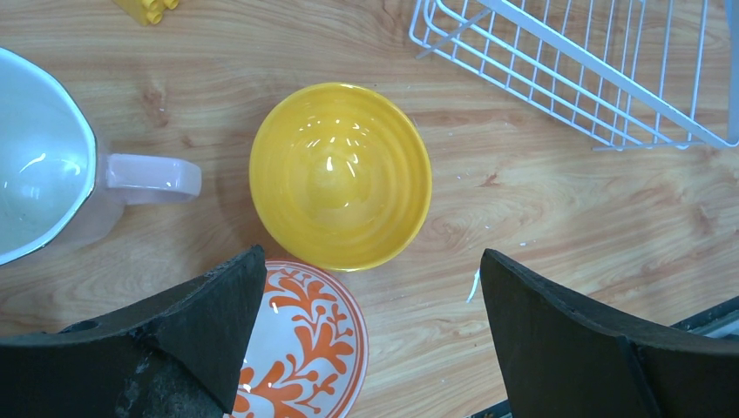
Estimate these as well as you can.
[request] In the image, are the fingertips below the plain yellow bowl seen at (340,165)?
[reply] Yes.
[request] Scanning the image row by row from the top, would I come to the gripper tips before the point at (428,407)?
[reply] Yes.
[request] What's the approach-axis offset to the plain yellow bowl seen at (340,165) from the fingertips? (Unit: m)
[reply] 0.123 m.
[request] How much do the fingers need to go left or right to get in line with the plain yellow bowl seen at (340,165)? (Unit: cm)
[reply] 2.6 cm left.
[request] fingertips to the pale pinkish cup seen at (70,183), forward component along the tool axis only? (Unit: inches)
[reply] 2.8 in.
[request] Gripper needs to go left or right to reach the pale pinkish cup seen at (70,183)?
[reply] Left.
